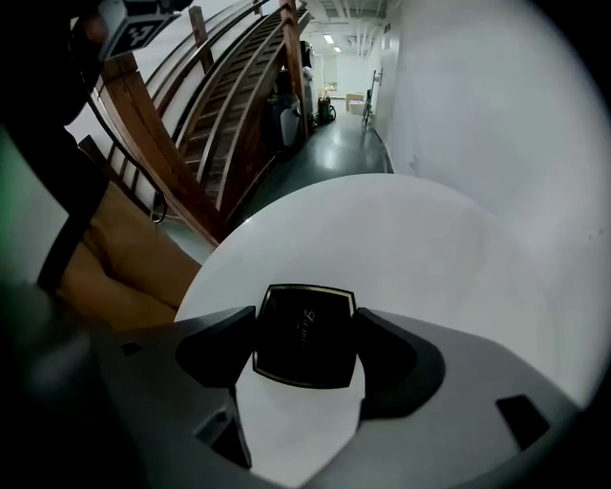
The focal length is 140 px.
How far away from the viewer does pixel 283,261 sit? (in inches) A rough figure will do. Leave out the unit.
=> 6
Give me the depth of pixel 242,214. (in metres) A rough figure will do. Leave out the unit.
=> 1.22
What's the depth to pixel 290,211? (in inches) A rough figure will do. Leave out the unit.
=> 7
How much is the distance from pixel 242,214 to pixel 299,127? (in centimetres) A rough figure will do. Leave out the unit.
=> 147
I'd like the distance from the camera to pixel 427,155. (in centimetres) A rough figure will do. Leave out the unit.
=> 67
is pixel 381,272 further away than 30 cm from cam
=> no
